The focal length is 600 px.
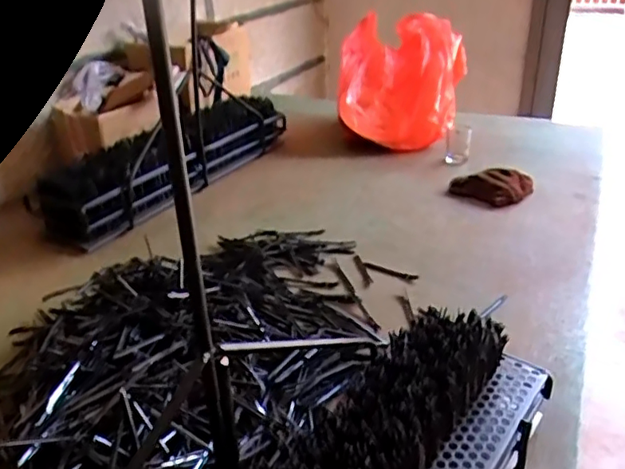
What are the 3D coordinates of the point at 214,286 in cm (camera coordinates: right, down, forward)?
(-12.5, 6.7, 76.2)

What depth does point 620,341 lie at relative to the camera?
153.8 cm

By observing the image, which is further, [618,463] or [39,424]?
[618,463]

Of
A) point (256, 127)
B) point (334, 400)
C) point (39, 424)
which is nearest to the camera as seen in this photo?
point (39, 424)

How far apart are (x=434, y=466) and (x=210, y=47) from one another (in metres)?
1.001

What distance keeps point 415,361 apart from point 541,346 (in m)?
0.252

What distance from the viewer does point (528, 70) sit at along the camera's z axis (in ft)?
5.040

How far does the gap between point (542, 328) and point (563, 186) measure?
421 mm

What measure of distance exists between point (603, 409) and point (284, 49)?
1.305 meters

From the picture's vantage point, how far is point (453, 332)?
1.838ft

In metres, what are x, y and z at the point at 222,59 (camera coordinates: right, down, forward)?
(-0.189, -0.366, 1.245)

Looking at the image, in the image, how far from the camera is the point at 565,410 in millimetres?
621

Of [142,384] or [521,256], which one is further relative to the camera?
[521,256]

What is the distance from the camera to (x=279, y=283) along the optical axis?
2.691ft

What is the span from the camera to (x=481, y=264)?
84.0 cm

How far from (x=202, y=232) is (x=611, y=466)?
939mm

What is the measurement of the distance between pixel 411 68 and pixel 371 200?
0.335m

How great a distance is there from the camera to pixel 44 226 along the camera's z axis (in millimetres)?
984

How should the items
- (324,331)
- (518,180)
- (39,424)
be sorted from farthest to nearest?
(518,180) > (324,331) > (39,424)

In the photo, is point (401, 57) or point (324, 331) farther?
point (401, 57)

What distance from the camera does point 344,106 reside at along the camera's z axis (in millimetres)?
1239

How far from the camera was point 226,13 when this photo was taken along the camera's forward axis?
1535 mm

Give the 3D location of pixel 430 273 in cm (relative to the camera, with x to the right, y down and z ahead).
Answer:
(16.9, 5.6, 85.1)
